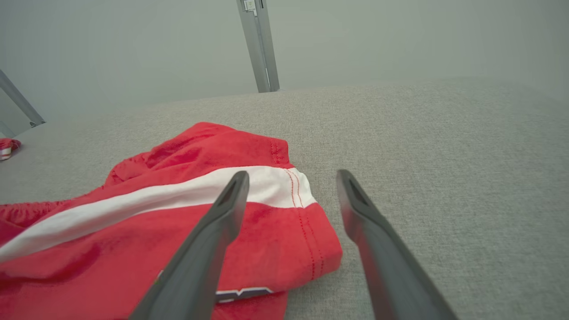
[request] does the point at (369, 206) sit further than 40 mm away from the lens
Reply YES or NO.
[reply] YES
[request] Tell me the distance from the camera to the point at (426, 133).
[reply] 230 mm.
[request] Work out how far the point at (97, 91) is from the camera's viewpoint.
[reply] Close to 722 mm.
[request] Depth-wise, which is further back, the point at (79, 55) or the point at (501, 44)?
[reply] The point at (79, 55) sits farther back.
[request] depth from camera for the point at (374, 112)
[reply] Depth: 274 mm.
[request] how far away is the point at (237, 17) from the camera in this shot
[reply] Depth: 550 mm.
